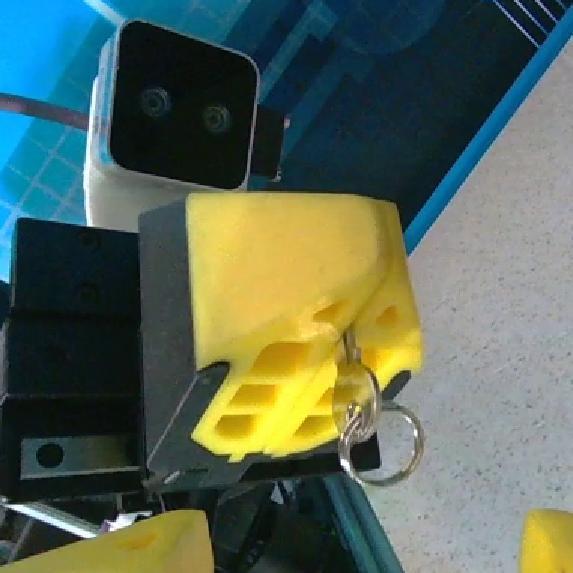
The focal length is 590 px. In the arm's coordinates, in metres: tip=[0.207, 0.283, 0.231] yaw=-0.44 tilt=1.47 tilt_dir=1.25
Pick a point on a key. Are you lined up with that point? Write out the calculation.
Key: pixel (351, 357)
Where the gripper would land if lowered straight down: right of the picture
Gap right in the picture ≈ 0.007 m, ignoring height (the point only appears left of the landing spot because of the viewpoint)
Gap up in the picture ≈ 0.031 m
Picture right, in the arm's axes = (cos(yaw), sin(yaw)) = (cos(-0.44), sin(-0.44)) = (0.905, -0.426)
Picture up, in the arm's axes = (-sin(yaw), cos(yaw)) = (0.426, 0.905)
Move = gap right × picture right + gap up × picture up = 0.007 × (0.905, -0.426) + 0.031 × (0.426, 0.905) = (0.020, 0.025) m
Goal = tip + move = (0.207, 0.283) + (0.020, 0.025) = (0.227, 0.308) m
Length of the move = √(0.020² + 0.025²) = 0.032 m
Lined up (within 0.02 m)? 0.032 ≥ 0.02, so no
